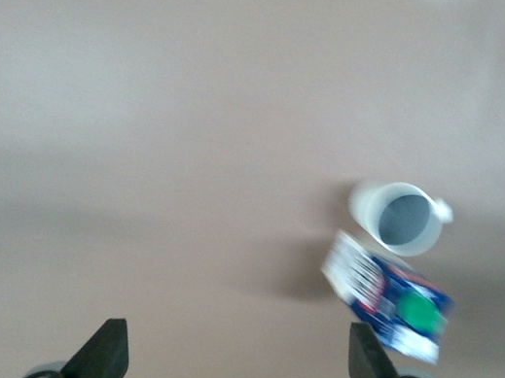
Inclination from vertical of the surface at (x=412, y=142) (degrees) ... 90°
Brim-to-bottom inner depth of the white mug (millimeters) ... 96 mm
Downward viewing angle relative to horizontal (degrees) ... 83°
